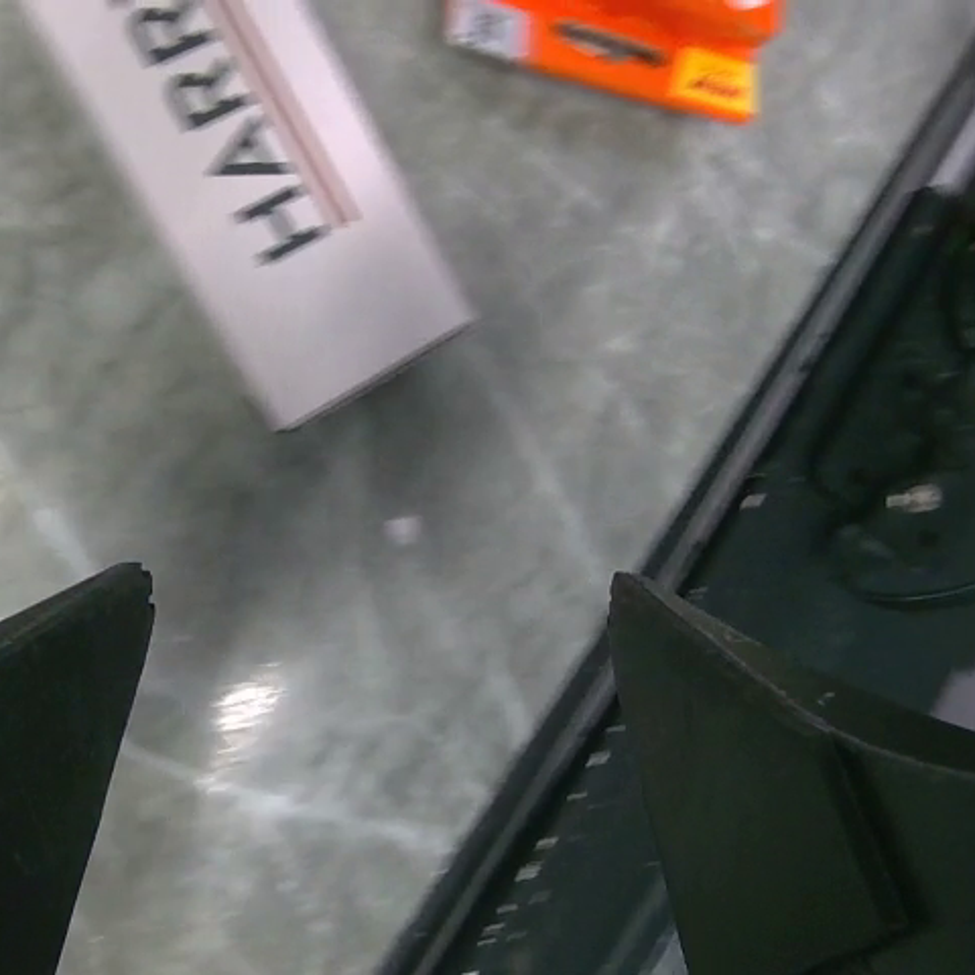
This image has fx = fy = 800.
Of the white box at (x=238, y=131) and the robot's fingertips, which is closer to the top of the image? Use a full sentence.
The white box at (x=238, y=131) is nearer the top of the image than the robot's fingertips.

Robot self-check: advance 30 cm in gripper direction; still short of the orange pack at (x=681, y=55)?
no

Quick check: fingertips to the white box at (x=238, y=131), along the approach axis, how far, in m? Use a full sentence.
The remaining forward travel before the fingers are even with the white box at (x=238, y=131) is 0.097 m.

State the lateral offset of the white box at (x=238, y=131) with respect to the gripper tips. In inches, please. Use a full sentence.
The left-right offset of the white box at (x=238, y=131) with respect to the end effector is 1.4 in left.

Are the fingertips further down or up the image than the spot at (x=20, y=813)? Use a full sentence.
The fingertips are further up in the image.

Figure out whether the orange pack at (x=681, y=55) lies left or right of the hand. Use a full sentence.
The side of the gripper that the orange pack at (x=681, y=55) is on is the right.

